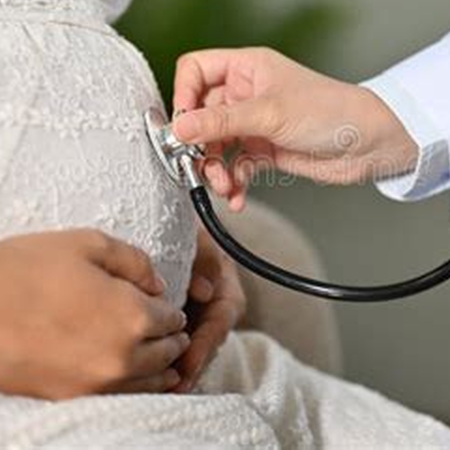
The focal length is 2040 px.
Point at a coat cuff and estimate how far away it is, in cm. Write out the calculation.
Location: (424, 141)
Edges: (390, 74), (428, 195)
Apparent size = sqrt((428 - 390)^2 + (195 - 74)^2) = 127 px
Real size: about 9.7 cm
Distance from the camera = focal length * real size / apparent size = 2040 * 9.7 / 127 = 155.8 cm
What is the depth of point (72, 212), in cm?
126.5
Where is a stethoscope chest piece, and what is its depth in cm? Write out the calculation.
Location: (173, 150)
Edges: (147, 111), (195, 186)
Apparent size = sqrt((195 - 147)^2 + (186 - 111)^2) = 89 px
Real size: about 5.9 cm
Distance from the camera = focal length * real size / apparent size = 2040 * 5.9 / 89 = 135.2 cm
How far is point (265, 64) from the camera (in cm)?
151.1
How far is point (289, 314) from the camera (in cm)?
185.3
